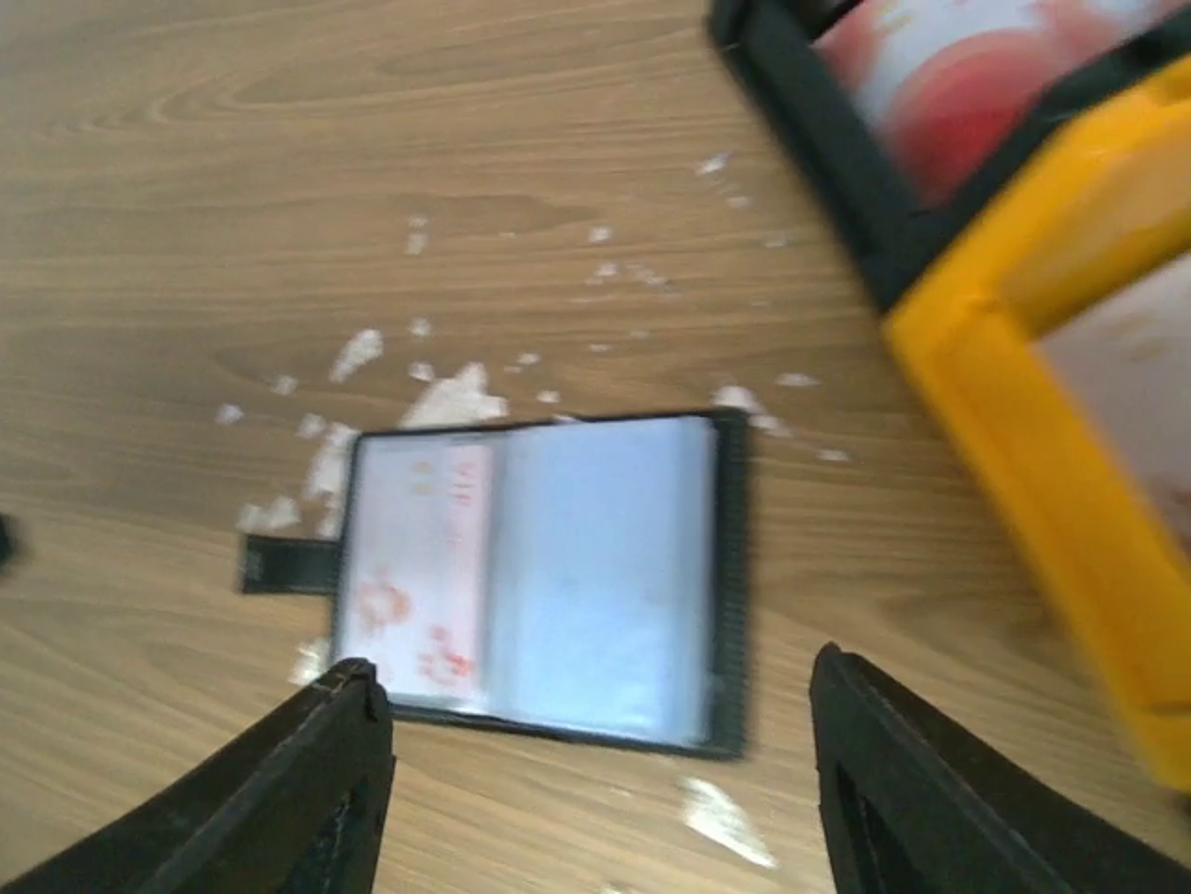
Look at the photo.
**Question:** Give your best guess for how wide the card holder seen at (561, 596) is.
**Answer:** 100 mm

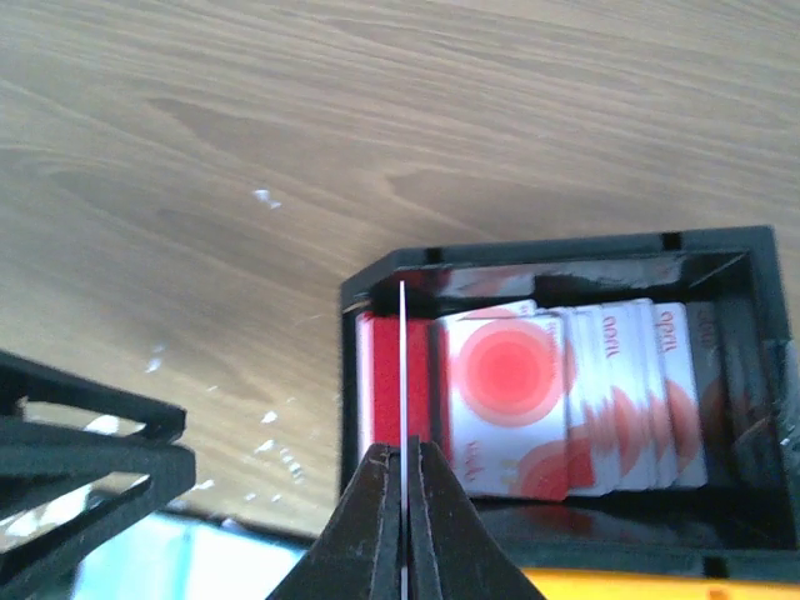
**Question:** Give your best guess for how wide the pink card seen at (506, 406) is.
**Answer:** 56 mm

